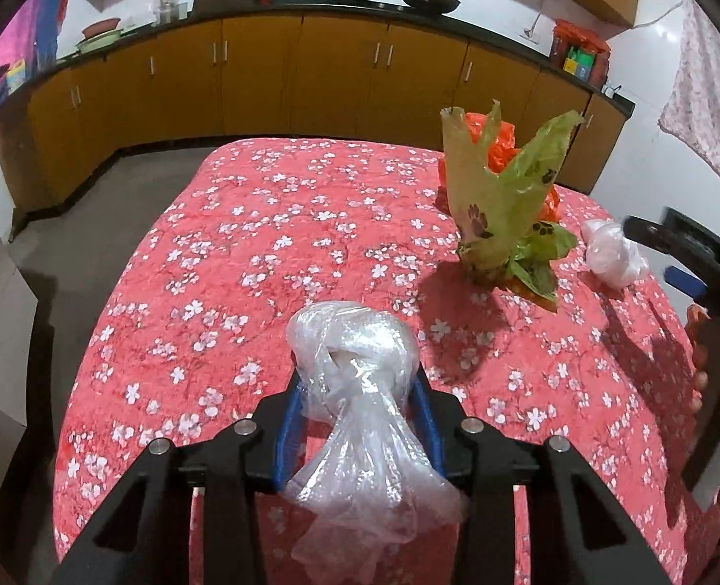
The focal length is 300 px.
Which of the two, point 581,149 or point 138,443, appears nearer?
point 138,443

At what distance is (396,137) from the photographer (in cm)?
136.2

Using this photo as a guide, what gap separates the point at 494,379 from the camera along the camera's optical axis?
133 millimetres

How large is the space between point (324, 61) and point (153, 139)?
3.404ft

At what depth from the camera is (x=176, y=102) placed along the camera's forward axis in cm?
108.7

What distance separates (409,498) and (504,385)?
92 millimetres

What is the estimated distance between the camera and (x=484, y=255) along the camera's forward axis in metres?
0.138

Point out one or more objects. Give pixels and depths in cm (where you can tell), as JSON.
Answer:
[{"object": "green paw-print bag", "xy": [506, 199], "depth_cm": 9.9}, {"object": "knotted clear plastic bag", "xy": [356, 363]}, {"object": "red flowered tablecloth", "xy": [245, 252], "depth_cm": 17.4}, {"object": "orange bag", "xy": [501, 144]}]

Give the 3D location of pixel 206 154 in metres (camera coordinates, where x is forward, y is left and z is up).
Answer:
(1.274, 0.792, 0.716)

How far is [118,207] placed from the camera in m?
0.962

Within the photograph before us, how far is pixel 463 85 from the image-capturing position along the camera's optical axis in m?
1.114

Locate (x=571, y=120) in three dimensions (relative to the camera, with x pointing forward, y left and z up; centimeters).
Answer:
(7.4, -7.7, 6.3)

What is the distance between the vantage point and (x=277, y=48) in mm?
969

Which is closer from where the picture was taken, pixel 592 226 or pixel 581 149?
pixel 592 226

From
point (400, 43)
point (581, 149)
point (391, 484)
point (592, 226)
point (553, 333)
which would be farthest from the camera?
point (581, 149)

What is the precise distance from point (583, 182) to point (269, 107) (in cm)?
192.5

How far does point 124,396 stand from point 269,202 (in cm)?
16.6

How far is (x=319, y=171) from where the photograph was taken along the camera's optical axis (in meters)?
0.251
